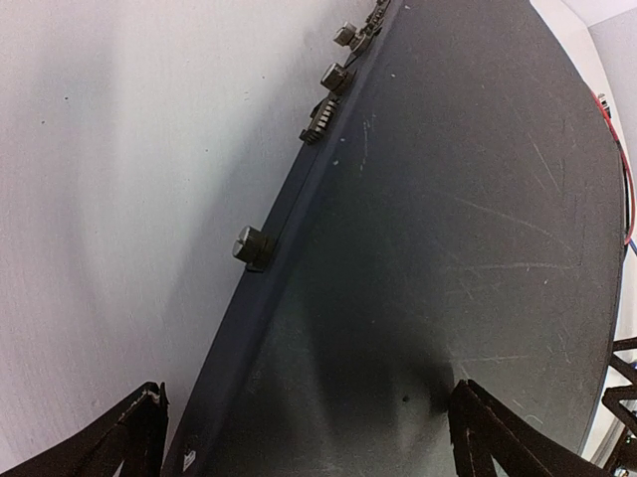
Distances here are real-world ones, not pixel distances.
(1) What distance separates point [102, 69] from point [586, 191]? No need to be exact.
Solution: approx. 0.26 metres
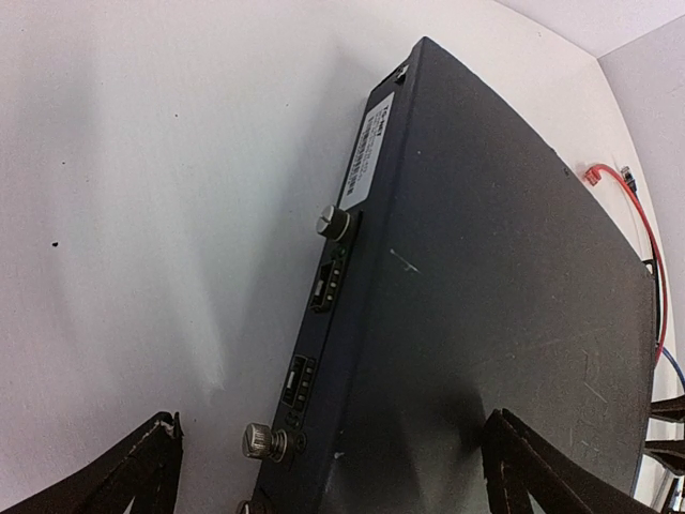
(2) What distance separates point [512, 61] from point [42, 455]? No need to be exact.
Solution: approx. 0.35 metres
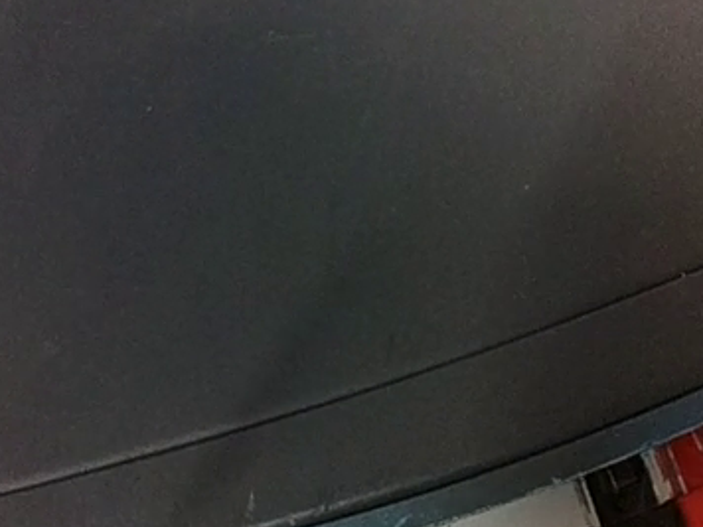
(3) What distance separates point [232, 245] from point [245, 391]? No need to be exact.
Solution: approx. 0.02 metres
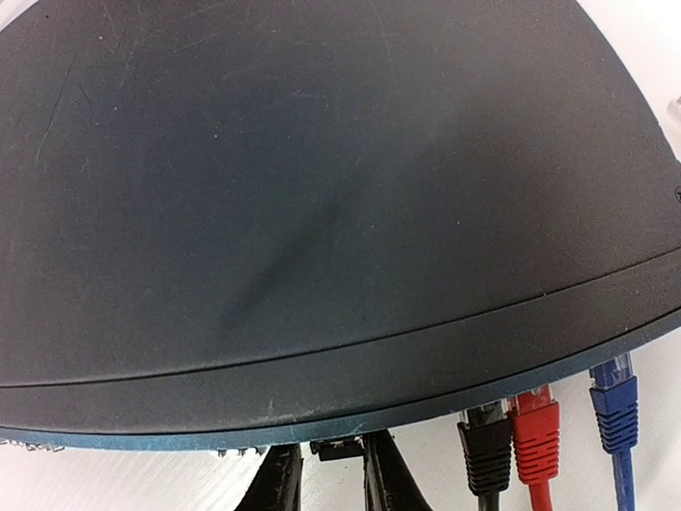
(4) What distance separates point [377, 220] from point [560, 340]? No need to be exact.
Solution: approx. 0.05 metres
